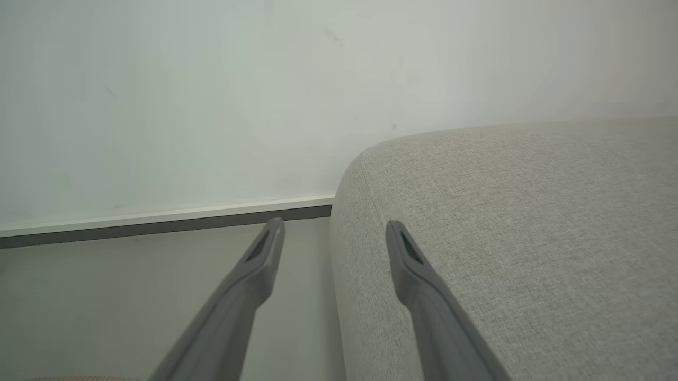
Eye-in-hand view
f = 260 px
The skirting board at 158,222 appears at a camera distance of 26 inches.
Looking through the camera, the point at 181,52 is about 17 inches away.
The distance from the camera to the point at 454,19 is 18 inches.
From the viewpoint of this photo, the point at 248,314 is 3 inches away.
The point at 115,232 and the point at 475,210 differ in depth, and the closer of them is the point at 475,210.
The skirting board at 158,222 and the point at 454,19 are 31 inches apart.
